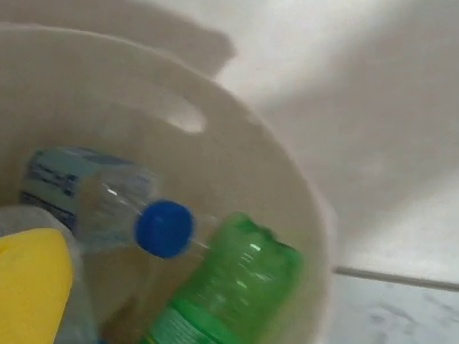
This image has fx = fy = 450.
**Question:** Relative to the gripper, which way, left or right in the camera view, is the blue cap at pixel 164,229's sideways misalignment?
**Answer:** left

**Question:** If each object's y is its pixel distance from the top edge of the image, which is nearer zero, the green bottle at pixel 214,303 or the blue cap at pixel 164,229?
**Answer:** the blue cap

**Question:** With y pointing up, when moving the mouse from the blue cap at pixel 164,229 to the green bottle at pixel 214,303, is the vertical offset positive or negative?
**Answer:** negative

